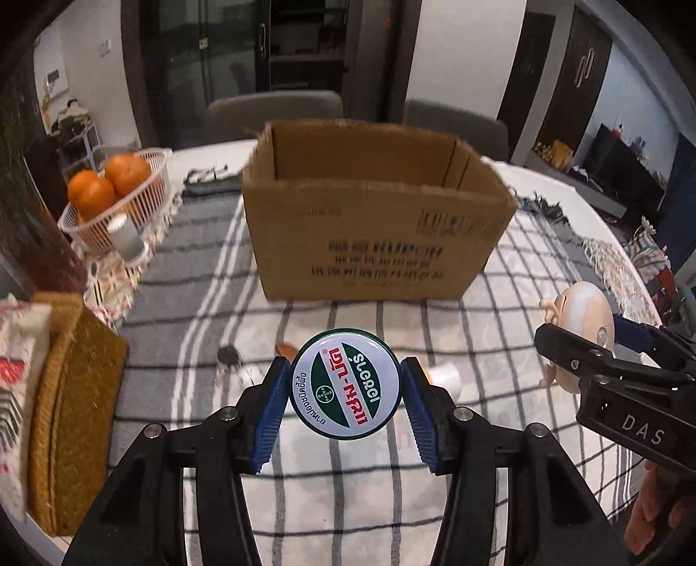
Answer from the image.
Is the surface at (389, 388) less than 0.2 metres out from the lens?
yep
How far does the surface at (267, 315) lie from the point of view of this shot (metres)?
0.282
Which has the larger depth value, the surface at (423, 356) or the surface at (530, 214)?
surface at (530, 214)
